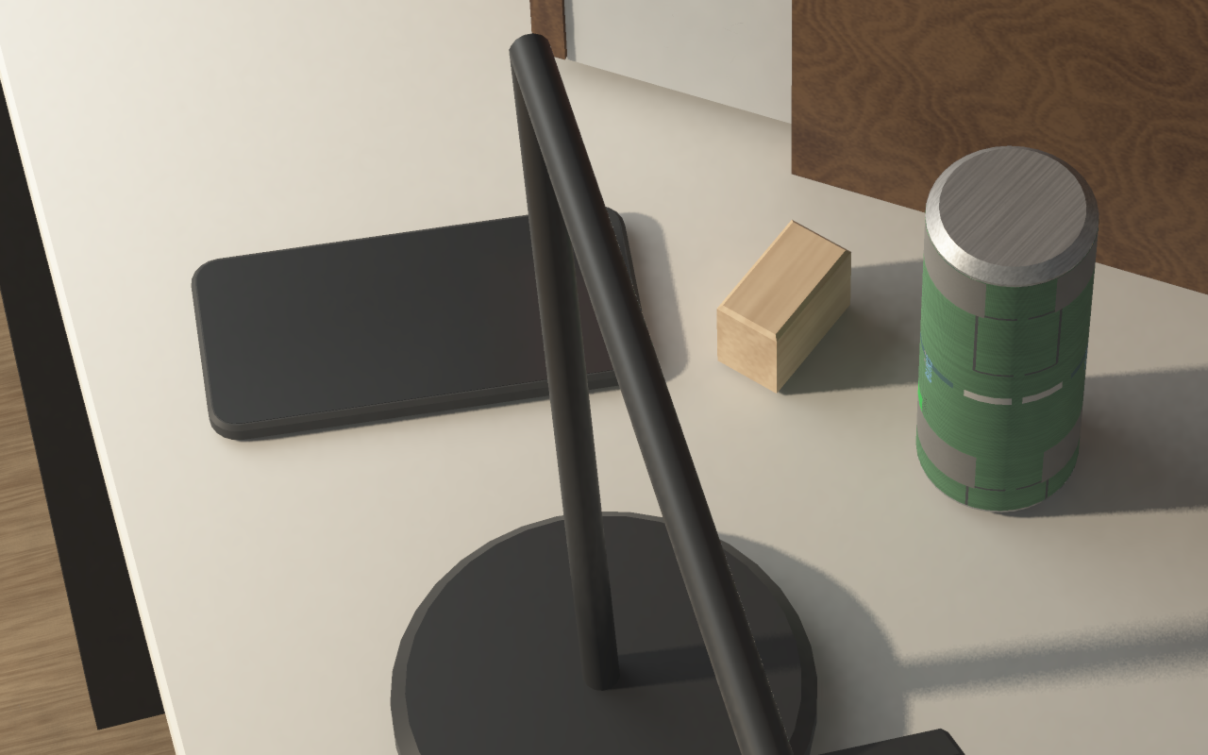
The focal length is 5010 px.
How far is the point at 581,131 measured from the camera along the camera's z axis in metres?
1.719

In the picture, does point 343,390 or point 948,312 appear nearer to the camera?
point 948,312

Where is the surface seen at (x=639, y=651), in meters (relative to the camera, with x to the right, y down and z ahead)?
(0.011, 0.086, 1.578)

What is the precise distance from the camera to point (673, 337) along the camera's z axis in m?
1.668

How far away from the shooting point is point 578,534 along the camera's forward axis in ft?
5.001

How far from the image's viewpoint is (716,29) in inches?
66.17

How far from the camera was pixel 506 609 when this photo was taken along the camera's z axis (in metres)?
1.588

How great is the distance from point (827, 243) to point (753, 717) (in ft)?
1.535

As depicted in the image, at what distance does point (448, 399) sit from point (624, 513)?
78 millimetres

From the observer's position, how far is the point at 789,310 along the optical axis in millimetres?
1633

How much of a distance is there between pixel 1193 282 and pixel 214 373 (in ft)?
1.072

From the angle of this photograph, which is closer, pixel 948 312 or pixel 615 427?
pixel 948 312

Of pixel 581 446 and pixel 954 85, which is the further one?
pixel 954 85

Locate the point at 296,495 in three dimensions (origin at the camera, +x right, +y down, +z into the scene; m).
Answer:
(-0.100, 0.039, 1.637)

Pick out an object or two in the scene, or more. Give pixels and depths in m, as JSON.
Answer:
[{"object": "block", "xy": [783, 306], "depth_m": 1.634}, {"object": "phone", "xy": [380, 328], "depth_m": 1.664}]

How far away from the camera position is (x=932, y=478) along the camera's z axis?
1.624m

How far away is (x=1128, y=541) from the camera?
1.618 meters

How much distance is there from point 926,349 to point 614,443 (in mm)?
124
